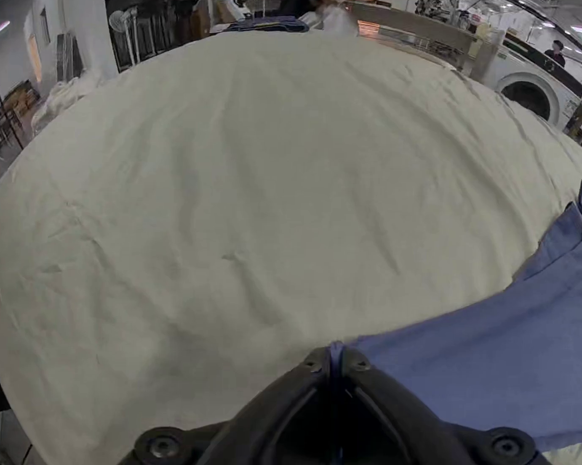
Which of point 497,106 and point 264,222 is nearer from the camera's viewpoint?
point 264,222

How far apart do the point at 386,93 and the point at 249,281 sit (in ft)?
1.094

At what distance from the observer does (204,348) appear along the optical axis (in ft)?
0.430

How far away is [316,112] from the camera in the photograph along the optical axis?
254 mm

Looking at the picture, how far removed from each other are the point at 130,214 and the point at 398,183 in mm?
234

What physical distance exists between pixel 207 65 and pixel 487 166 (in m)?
0.491

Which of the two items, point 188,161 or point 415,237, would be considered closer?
point 415,237

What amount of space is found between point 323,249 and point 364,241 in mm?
32

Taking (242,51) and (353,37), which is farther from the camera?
(353,37)

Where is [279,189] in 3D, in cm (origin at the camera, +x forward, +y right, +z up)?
(18.8, -1.0, 3.4)

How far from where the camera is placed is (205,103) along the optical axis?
0.891 feet

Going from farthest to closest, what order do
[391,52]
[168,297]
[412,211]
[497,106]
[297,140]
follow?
[391,52] → [497,106] → [297,140] → [412,211] → [168,297]

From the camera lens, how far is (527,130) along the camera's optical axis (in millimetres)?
326

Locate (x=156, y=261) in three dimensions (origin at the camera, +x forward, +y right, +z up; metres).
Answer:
(0.160, -0.099, -0.020)

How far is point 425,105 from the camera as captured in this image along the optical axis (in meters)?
0.298

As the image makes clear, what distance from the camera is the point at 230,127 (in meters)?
0.236

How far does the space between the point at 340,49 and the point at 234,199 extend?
53.2 cm

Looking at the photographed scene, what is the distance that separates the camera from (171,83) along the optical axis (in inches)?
13.10

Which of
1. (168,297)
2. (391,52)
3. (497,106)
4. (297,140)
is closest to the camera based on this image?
(168,297)

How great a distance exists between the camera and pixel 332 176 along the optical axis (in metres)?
0.196

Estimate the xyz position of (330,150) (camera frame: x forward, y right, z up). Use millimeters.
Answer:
(213, 35, 77)

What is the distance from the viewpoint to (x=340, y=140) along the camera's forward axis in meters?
0.223

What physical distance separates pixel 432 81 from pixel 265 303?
1.824 ft
